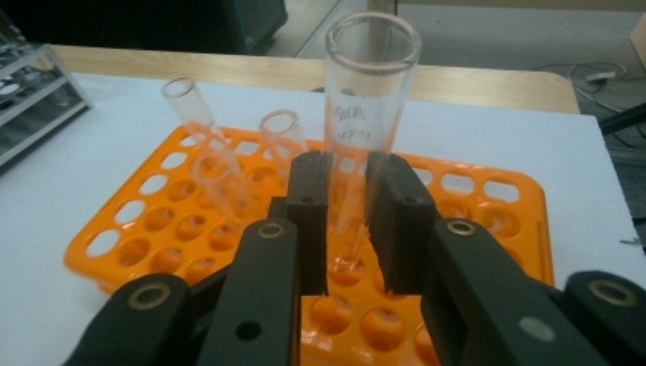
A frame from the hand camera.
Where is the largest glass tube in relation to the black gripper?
It is held between the gripper's two jaws.
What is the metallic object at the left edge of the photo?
A silver metal rack
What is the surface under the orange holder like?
A white tabletop
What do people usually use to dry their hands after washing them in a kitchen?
A towel
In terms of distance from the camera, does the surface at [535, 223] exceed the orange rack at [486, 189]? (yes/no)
No
